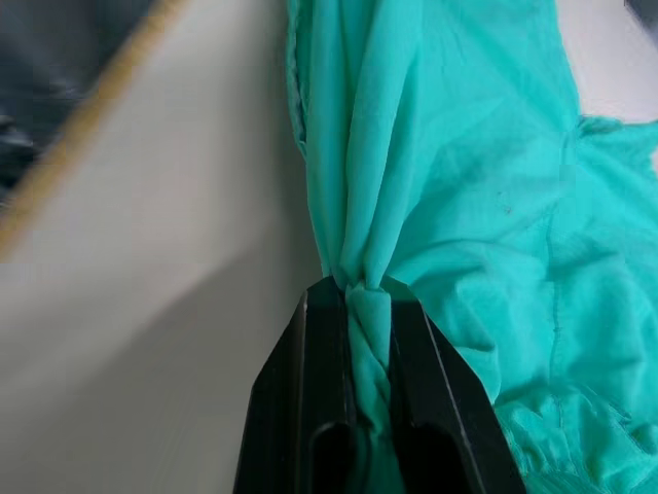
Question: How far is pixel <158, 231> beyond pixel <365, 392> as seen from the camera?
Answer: 43 mm

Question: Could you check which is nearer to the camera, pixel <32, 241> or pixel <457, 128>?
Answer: Pixel <32, 241>

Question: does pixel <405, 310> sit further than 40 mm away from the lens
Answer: Yes

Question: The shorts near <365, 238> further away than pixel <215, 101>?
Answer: No

